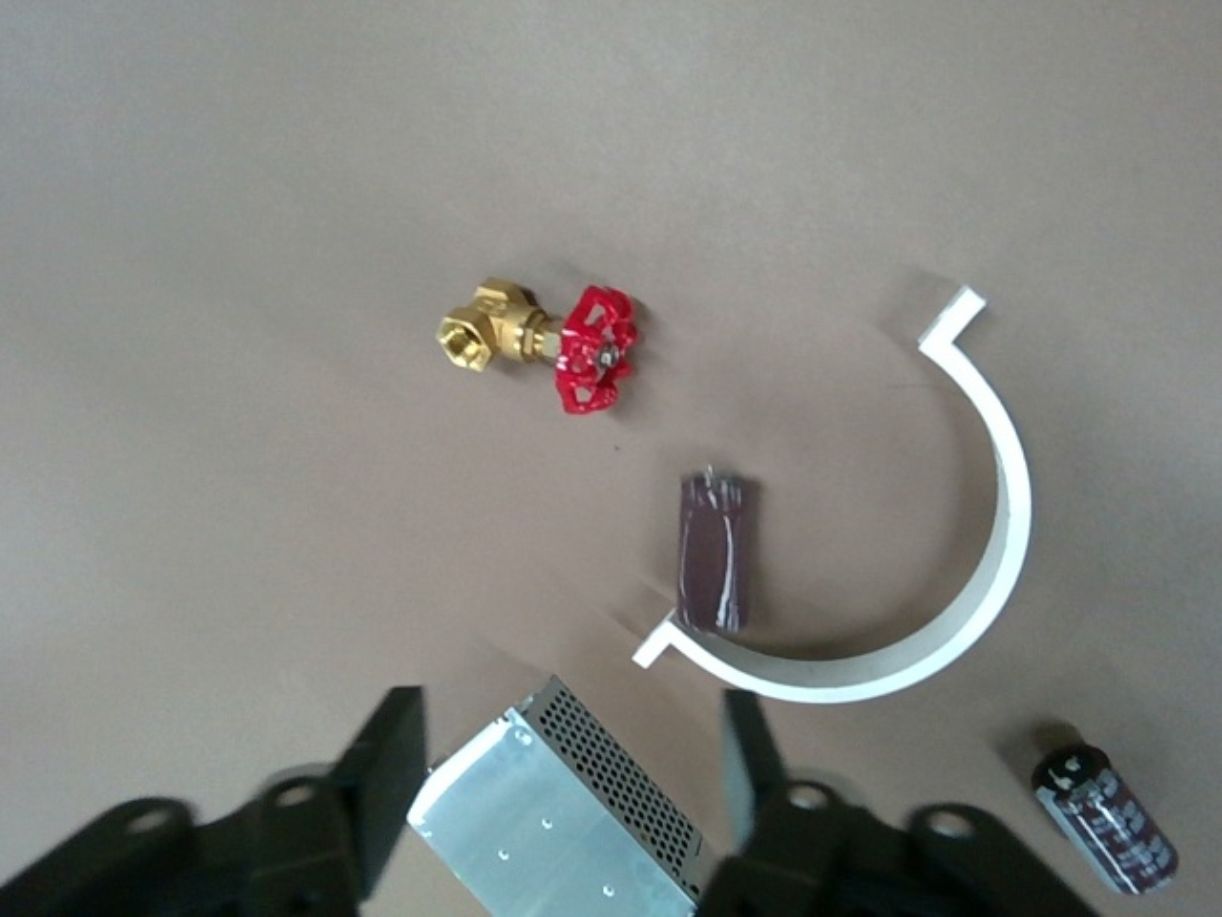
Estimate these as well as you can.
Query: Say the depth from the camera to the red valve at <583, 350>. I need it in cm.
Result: 27.5 cm
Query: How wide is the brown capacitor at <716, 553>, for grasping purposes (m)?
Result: 0.032 m
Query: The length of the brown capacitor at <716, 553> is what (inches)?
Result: 2.6 in
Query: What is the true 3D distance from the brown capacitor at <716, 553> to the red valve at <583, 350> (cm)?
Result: 9.9 cm
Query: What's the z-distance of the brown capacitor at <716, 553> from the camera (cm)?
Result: 30.4 cm
